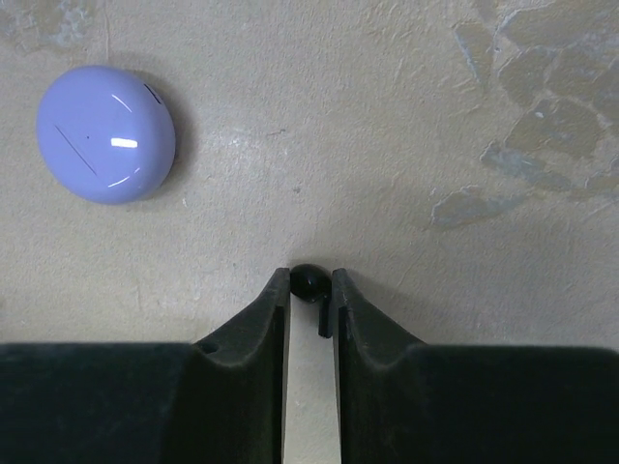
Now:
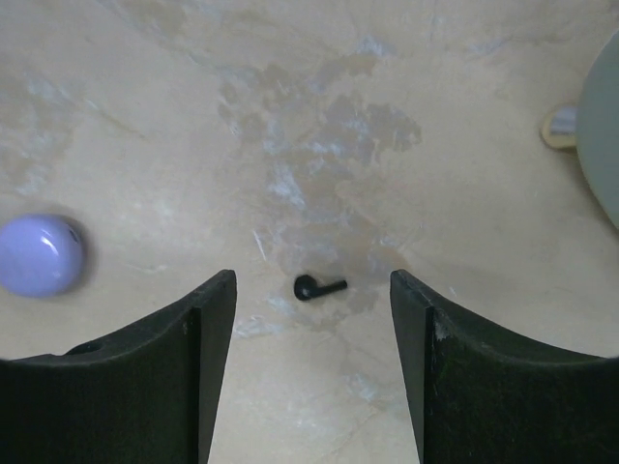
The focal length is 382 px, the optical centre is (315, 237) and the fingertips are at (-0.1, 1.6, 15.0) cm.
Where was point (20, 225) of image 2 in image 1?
[78, 84]
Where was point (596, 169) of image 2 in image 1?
out of view
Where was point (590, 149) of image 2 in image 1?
out of view
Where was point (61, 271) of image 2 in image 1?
[148, 167]
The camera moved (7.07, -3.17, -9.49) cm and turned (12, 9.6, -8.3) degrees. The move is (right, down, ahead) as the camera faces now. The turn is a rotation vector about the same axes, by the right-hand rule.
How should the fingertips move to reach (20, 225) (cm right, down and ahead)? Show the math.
Same point in image 1: (78, 84)
Lens distortion: small
Without the rotation = (78, 84) rotated by (-12, -9.6, 8.3) degrees = (22, 120)
Parallax in y = 120 - 225 = -105 px
Pixels from centre = 120 - 237 = -117 px
Depth = (focal length * move down - pixels from centre * move ahead) / parallax = (382 * (-3.17) - (-117) * (-9.49)) / (-105) = (-1210.94 - 1110.33) / (-105) = -2321.27 / (-105) = 22.1 cm
Right of the camera ≈ -17.4 cm
Down from the camera ≈ -0.7 cm
Offset = (right, down, depth) - fingertips = (-17.4, -0.7, 22.1) - (-0.1, 1.6, 15.0) = (-17.3, -2.3, 7.1) cm
Between the fingers? no
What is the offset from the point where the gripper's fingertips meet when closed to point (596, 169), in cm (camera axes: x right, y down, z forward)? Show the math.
Same point in image 1: out of view, so can't triangulate
Depth by eye ≈ 19.5 cm
Right of the camera ≈ 14.6 cm
Down from the camera ≈ -3.5 cm
Offset = (right, down, depth) - fingertips = (14.6, -3.5, 19.5) - (-0.1, 1.6, 15.0) = (14.7, -5.1, 4.5) cm
Between the fingers? no
